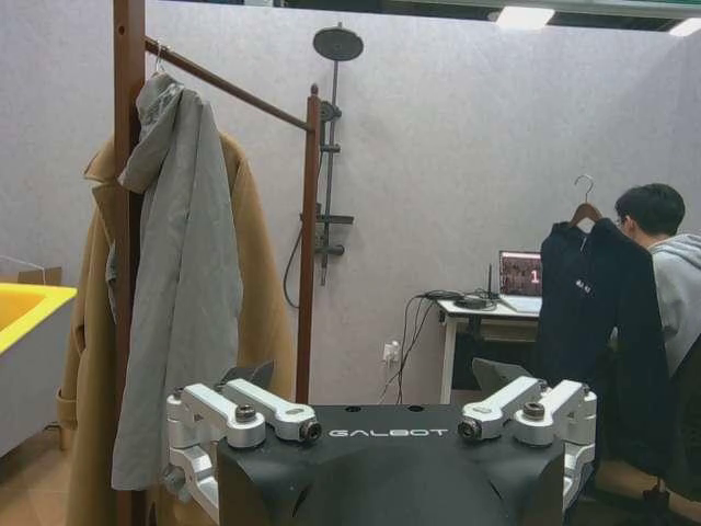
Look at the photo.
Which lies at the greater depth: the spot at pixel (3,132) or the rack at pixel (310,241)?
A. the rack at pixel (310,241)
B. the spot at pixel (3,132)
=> B
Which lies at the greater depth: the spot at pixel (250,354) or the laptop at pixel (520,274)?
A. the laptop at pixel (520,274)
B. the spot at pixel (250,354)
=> A
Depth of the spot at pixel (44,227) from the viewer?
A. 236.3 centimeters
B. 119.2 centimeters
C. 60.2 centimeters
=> A
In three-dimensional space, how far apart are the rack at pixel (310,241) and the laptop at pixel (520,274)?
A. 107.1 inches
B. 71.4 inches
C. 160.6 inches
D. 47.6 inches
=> D
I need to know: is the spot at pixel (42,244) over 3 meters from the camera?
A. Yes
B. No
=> B
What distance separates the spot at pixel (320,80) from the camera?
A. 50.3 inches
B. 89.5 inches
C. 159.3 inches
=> B
